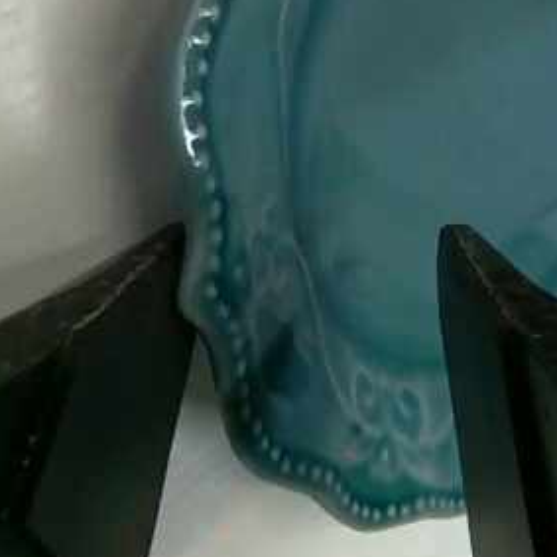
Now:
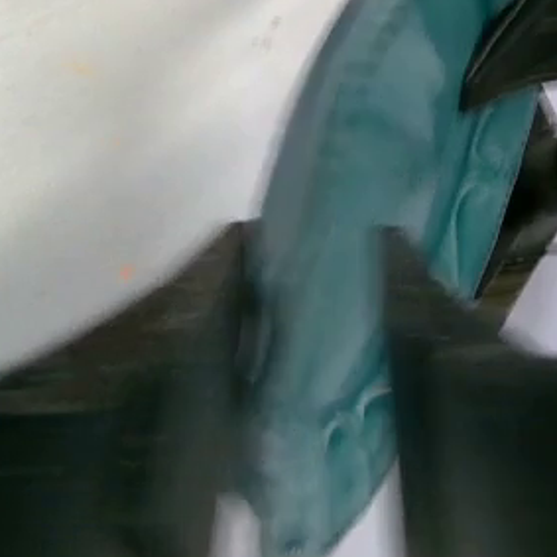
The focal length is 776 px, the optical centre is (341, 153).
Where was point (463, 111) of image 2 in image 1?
out of view
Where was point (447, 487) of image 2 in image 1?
on the gripper
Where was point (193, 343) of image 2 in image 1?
on the gripper
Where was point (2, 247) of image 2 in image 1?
out of view
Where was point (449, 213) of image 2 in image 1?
out of view
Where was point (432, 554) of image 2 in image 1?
on the gripper
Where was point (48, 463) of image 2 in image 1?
on the gripper
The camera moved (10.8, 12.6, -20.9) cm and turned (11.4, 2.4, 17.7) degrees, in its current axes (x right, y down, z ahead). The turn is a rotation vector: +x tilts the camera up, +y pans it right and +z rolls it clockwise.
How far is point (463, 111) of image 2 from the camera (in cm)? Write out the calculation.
Match in image 1: out of view, so can't triangulate
Depth by eye ≈ 25.5 cm
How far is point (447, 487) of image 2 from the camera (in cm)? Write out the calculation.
Match in image 1: it moves with the camera, so can't triangulate
Depth by eye ≈ 5.2 cm
